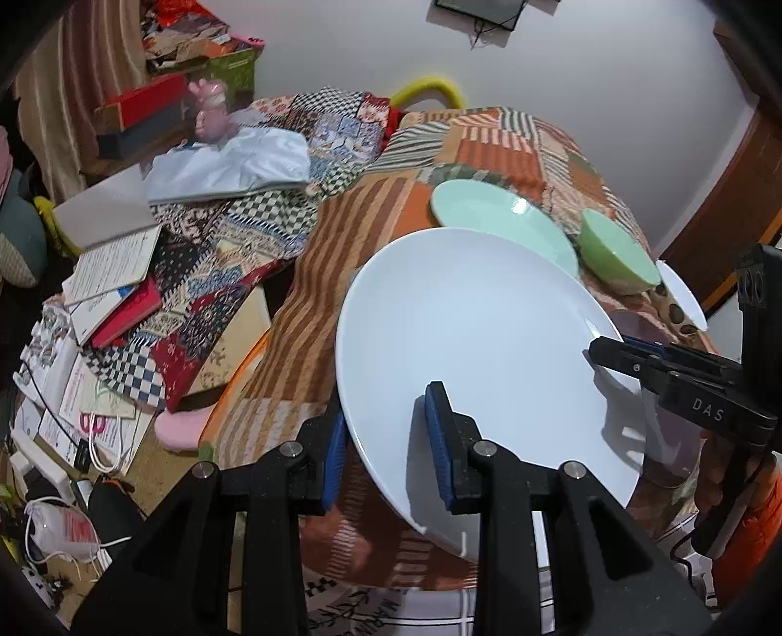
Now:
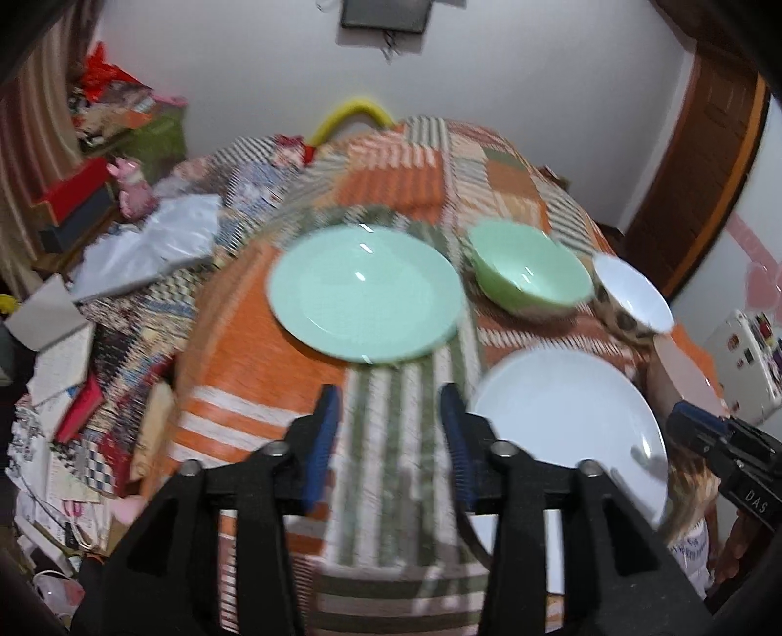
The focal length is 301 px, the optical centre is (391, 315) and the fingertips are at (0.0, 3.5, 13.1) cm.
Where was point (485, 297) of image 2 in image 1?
[585, 264]
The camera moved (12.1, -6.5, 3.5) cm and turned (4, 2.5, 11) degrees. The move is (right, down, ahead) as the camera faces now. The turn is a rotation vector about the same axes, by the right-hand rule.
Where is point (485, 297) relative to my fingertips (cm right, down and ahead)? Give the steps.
Same point in image 1: (585, 264)
Lens distortion: too large to triangulate
Depth by eye ≈ 29.9 cm
Right of the camera ≈ 9.6 cm
Down from the camera ≈ -1.9 cm
Offset = (right, down, depth) - fingertips = (9.6, -1.9, 29.9) - (0.0, 3.5, 13.1) = (9.6, -5.4, 16.8) cm
Would closing now pinch that exact spot? no
